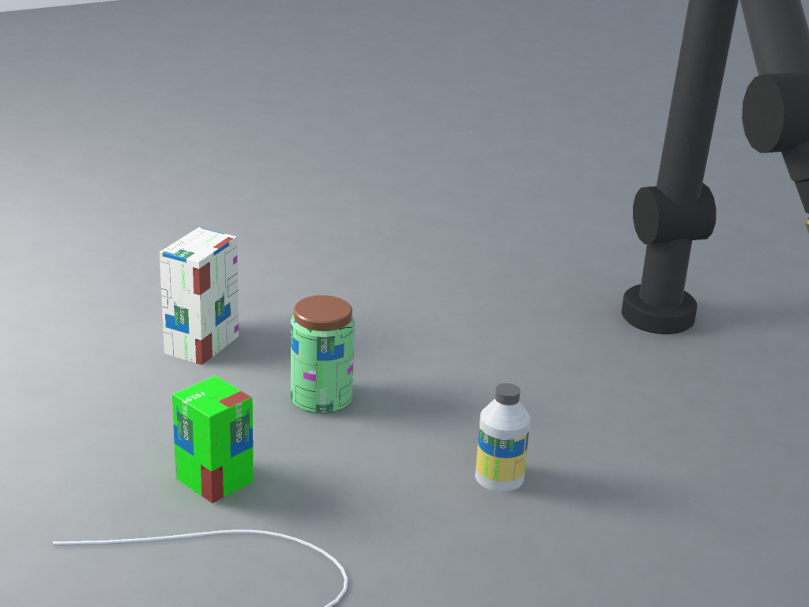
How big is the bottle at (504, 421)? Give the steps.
Physical size ≈ 13.8 cm
Edges: (497, 491), (508, 383)
Size in pixels = √((508 − 497)² + (491 − 383)²) = 109 px
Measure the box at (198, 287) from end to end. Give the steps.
Physical size ≈ 19.4 cm
Edges: (198, 228), (200, 363)
Size in pixels = √((200 − 198)² + (363 − 228)²) = 135 px
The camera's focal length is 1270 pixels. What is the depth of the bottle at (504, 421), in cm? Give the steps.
Distance = focal length × physical size ÷ size in pixels = 1270 × 13.8 ÷ 109 = 160.8 cm
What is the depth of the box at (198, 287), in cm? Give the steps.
Distance = focal length × physical size ÷ size in pixels = 1270 × 19.4 ÷ 135 = 182.5 cm
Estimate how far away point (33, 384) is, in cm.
174.6
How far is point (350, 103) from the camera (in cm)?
286.7
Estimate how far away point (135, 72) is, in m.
2.994
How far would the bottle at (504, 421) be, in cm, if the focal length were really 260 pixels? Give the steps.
Distance = focal length × physical size ÷ size in pixels = 260 × 13.8 ÷ 109 = 32.9 cm
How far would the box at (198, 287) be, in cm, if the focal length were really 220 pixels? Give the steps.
Distance = focal length × physical size ÷ size in pixels = 220 × 19.4 ÷ 135 = 31.6 cm
